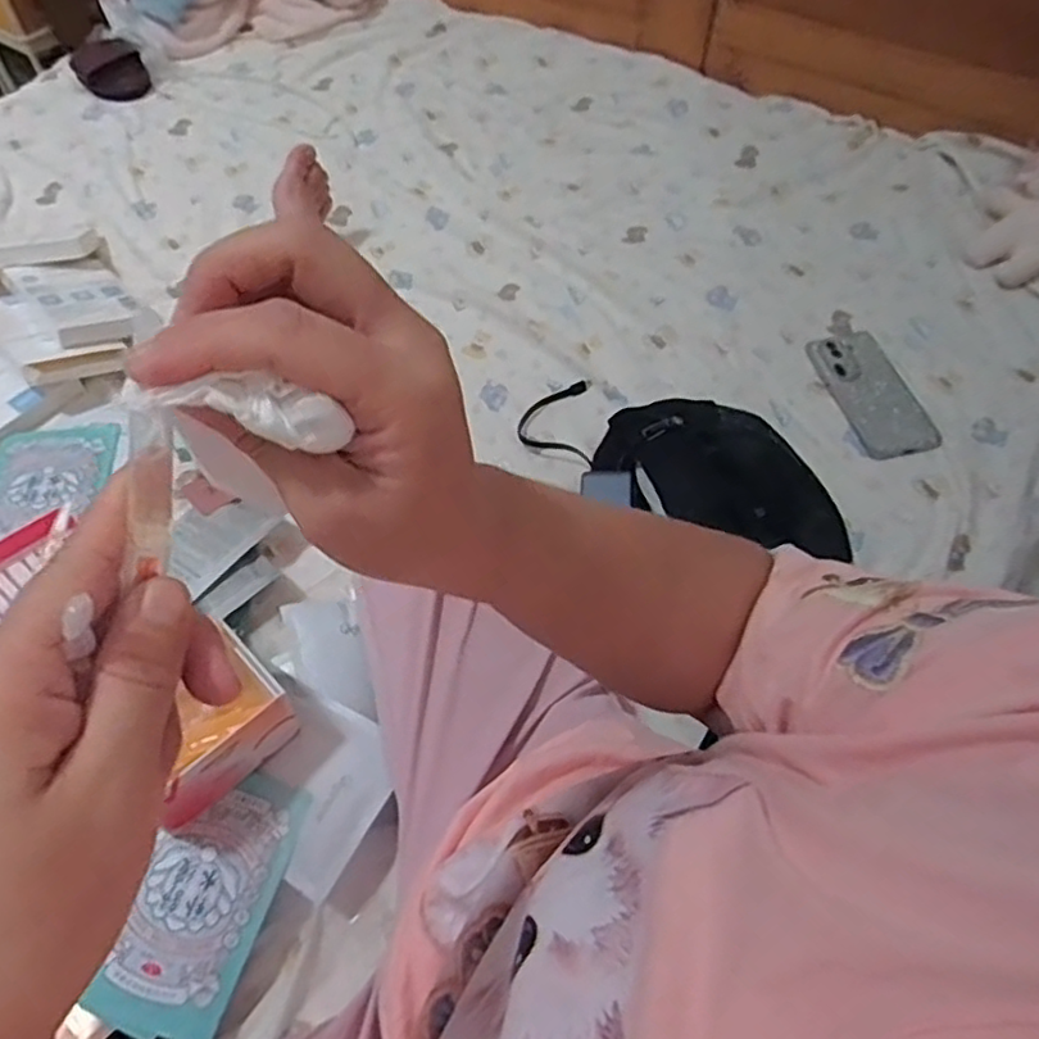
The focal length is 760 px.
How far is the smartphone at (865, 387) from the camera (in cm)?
84.8
